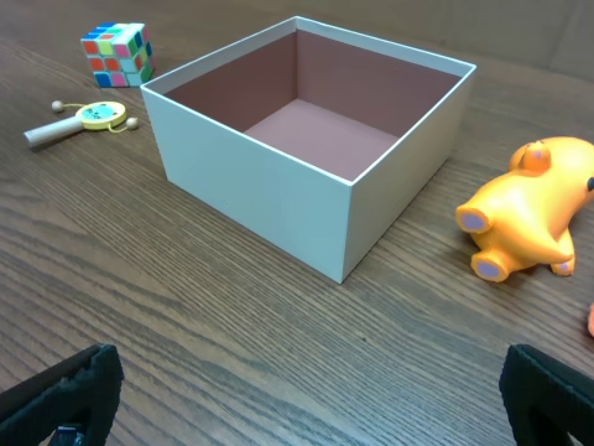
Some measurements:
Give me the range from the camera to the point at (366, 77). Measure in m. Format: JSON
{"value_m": 0.396}

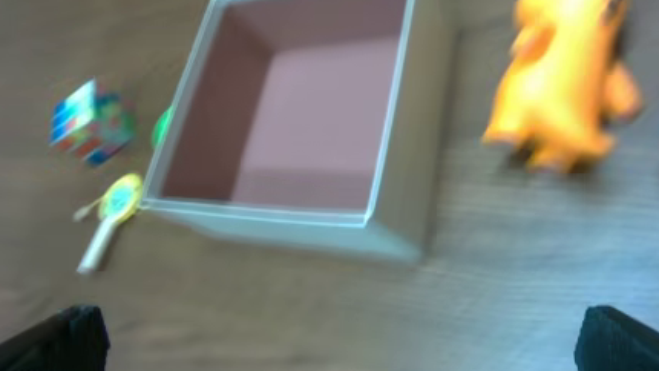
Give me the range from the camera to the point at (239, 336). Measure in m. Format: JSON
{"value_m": 0.396}

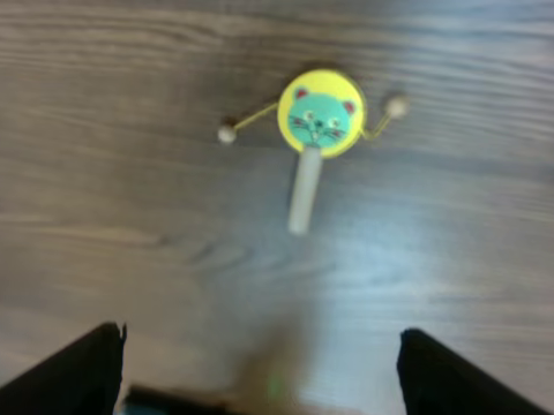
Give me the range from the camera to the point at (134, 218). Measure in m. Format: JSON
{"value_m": 0.297}

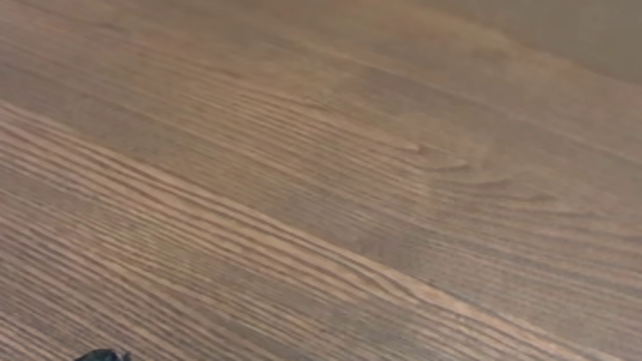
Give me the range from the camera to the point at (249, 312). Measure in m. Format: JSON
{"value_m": 0.281}

